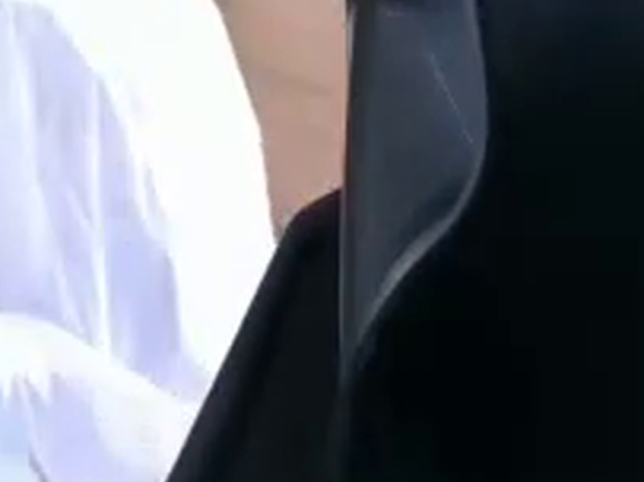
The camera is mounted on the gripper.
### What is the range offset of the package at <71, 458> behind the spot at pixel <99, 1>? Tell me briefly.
Roughly 4.9 in farther from the camera.

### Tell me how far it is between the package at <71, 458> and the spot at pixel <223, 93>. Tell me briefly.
Roughly 7.8 in in a straight line.

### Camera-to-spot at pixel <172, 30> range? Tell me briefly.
About 15.5 in from the camera.

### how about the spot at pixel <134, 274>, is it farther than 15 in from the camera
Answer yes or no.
yes

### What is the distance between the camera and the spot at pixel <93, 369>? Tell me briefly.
Roughly 19.6 in from the viewpoint.

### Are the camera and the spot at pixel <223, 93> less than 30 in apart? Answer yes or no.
yes

